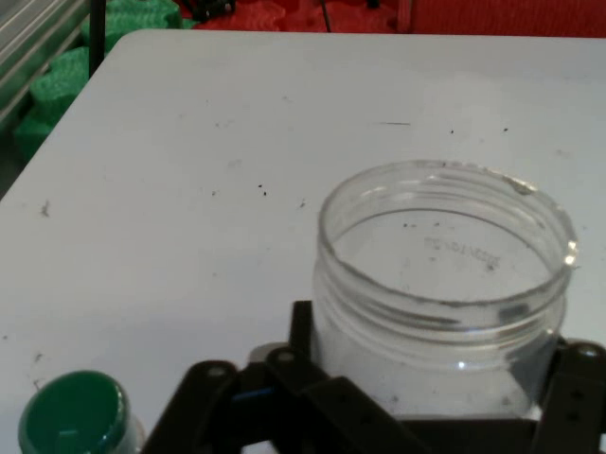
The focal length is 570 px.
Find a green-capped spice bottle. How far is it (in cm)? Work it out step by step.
Position in the image: (74, 416)
Edge pixels: (23, 411), (130, 411)
Apparent size = 130 - 23 = 107 px
Real size: about 3.6 cm
Distance = focal length * real size / apparent size = 570 * 3.6 / 107 = 19.2 cm
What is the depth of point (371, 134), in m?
0.492
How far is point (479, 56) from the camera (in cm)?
58.2
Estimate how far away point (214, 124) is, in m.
0.511
